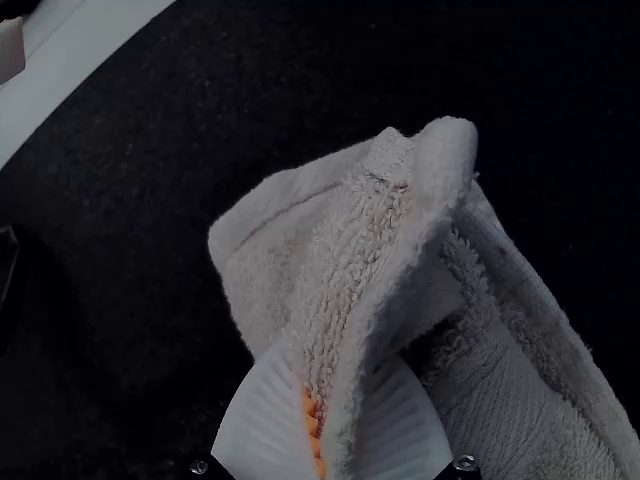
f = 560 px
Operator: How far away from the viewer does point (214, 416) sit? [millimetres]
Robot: 207 mm.
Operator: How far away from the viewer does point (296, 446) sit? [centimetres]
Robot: It's 11.0 cm away.
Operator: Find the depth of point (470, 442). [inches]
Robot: Somewhere near 5.3 in.
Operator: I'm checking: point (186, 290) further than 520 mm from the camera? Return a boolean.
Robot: false
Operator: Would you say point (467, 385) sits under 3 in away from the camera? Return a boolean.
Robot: false
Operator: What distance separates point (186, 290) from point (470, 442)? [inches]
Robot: Around 5.7 in, point to point.
